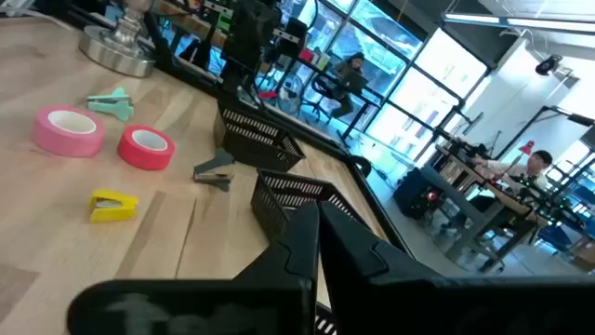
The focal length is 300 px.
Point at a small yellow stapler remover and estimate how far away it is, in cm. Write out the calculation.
Location: (112, 205)
Opposite edges: (113, 191), (113, 221)
Size in the image = 221 − 191 = 30 px
Actual size ≈ 2.7 cm
Depth = focal length × actual size ÷ size in the image = 300 × 2.7 ÷ 30 = 27.0 cm
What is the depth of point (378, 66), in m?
4.112
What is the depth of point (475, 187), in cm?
348.8
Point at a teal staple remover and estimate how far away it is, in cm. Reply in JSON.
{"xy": [112, 103], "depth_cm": 41.2}
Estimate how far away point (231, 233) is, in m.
0.348
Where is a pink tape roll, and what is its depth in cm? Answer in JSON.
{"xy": [69, 133], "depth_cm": 30.3}
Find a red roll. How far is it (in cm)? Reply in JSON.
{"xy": [145, 147], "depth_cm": 35.2}
